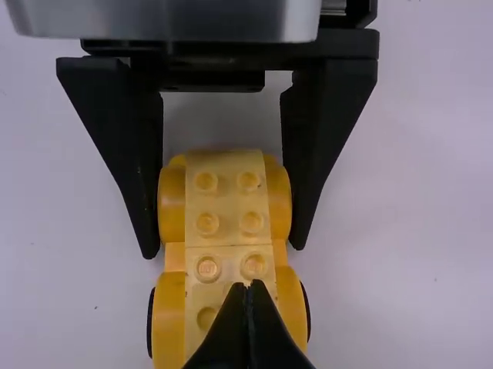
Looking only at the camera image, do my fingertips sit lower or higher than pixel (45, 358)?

higher

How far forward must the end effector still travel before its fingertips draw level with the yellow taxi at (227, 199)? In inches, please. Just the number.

1.1

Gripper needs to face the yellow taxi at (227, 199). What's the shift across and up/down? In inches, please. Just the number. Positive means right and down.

(-0.3, -0.8)

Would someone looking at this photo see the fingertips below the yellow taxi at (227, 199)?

yes

